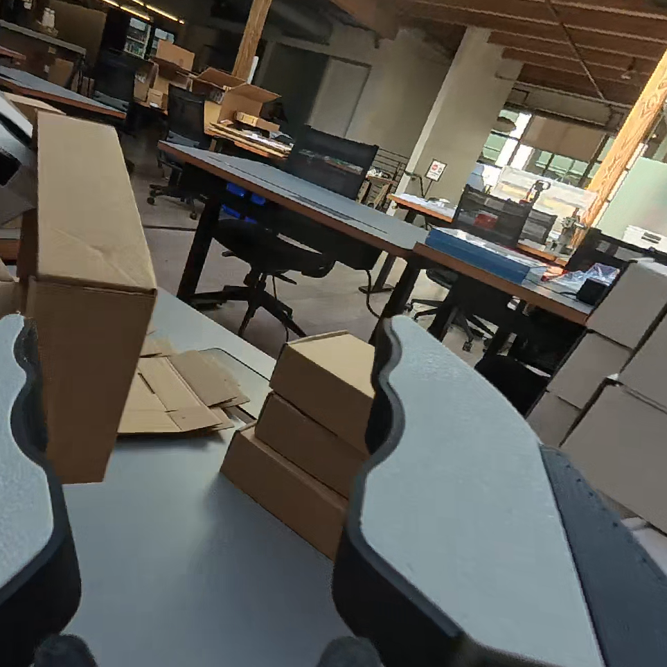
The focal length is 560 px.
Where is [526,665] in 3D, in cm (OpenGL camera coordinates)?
(1.9, -3.5, -6.5)

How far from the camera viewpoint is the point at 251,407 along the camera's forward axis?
23.80 inches

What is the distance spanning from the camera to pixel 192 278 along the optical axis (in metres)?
2.71

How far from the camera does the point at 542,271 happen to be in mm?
1883

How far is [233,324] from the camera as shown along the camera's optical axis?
112.61 inches

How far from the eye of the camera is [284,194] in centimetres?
210.2

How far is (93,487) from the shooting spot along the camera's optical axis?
1.263 feet

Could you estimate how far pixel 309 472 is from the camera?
0.45 meters

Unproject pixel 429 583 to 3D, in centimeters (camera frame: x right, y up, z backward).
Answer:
(1.0, -3.0, -7.0)

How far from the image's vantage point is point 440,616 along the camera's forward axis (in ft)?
0.22

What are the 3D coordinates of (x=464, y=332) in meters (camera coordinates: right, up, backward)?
(0.885, -0.006, -4.529)

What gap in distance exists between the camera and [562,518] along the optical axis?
8.4cm
